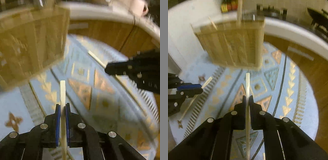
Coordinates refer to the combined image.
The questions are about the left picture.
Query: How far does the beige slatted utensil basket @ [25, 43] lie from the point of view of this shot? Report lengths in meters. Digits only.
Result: 0.131
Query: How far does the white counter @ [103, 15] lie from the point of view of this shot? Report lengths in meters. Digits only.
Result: 0.415
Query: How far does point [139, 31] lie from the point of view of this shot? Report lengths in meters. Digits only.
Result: 0.751
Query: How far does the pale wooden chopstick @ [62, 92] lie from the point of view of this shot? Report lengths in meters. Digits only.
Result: 0.132
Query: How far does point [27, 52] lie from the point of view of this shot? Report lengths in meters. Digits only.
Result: 0.147
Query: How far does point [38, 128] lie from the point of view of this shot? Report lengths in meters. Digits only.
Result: 0.071
